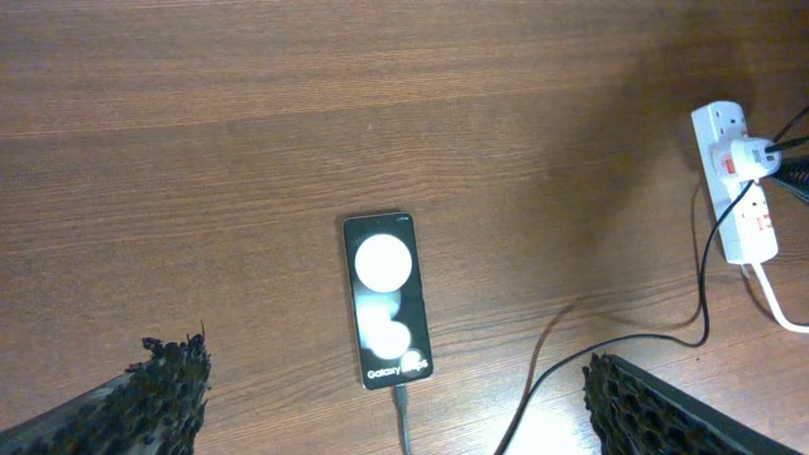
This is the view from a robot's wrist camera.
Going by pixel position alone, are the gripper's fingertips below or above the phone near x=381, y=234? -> Below.
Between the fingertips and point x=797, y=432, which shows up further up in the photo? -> The fingertips.
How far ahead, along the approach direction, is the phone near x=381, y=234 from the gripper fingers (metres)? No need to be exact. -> 0.29 metres.
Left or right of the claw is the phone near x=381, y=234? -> Left.
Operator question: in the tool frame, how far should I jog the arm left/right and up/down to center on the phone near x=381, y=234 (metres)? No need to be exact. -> 0.02 metres to the left, 0.11 metres down.
